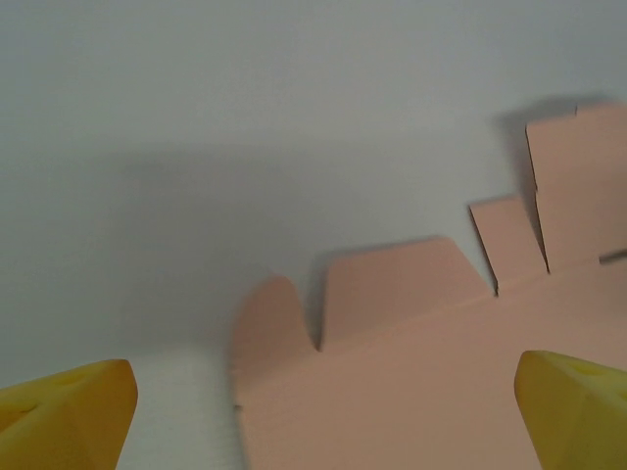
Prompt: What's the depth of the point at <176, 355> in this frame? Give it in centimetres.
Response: Maybe 15.9 centimetres.

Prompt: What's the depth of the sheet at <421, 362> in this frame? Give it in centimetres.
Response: Maybe 18.3 centimetres.

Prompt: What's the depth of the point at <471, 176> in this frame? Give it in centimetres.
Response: Maybe 21.8 centimetres.

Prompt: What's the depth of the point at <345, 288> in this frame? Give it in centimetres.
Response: Maybe 18.4 centimetres.

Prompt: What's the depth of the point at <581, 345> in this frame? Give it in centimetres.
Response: Maybe 20.7 centimetres.

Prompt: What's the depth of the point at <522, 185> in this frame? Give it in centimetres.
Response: Maybe 22.5 centimetres.

